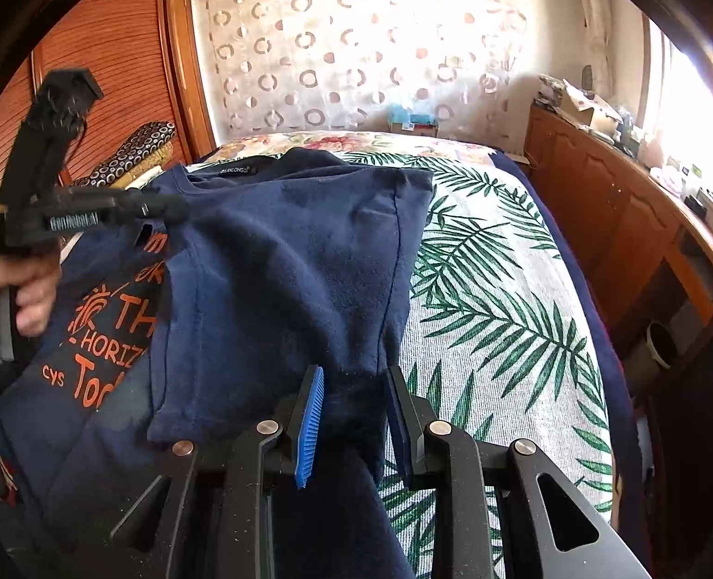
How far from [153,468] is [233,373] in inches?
3.04

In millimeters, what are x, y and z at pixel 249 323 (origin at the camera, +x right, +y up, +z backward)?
(-56, -18, -142)

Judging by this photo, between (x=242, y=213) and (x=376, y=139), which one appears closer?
(x=242, y=213)

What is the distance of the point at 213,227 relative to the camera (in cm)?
17.0

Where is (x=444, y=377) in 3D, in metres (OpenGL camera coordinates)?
(0.043, -0.043, -0.129)

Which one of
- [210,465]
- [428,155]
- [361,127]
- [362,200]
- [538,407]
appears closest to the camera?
[210,465]

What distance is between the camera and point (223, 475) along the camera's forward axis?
0.059 meters

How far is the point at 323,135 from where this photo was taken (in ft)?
3.888

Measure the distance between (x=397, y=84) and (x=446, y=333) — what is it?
1.962 metres

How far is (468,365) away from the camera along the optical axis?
0.436 ft

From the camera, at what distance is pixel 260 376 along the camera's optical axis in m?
0.126

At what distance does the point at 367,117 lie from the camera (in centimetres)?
170.3

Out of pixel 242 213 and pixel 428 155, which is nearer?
pixel 242 213

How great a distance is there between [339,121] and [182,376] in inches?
80.06

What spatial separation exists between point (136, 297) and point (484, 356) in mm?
233

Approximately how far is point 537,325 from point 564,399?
5.0 centimetres

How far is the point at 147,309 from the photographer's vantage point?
6.23 inches

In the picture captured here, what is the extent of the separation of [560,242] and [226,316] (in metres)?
0.775

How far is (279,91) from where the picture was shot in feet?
5.292

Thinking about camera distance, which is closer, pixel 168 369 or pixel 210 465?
pixel 210 465

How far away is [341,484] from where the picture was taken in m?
0.093

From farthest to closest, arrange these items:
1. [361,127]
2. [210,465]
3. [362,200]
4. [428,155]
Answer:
1. [361,127]
2. [428,155]
3. [362,200]
4. [210,465]

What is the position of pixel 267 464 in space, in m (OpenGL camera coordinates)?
(-0.024, -0.047, -0.063)
